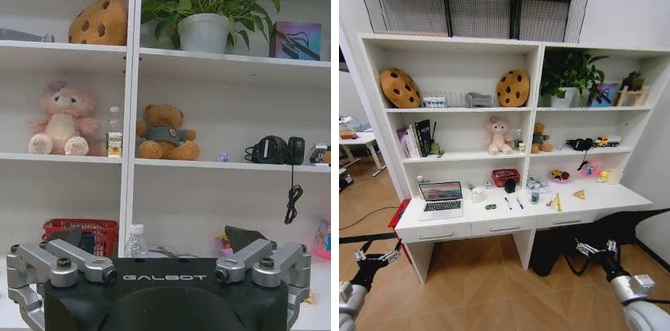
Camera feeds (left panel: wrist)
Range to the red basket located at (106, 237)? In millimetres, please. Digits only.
969

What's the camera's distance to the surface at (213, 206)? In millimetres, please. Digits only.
1217

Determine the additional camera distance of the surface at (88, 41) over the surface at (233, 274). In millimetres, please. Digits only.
877

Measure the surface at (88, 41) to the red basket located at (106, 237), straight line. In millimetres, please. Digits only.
659

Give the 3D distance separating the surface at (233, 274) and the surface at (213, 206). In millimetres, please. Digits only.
1108

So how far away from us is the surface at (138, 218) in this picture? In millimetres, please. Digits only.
1175

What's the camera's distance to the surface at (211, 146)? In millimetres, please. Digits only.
1216

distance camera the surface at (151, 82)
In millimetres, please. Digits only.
1174

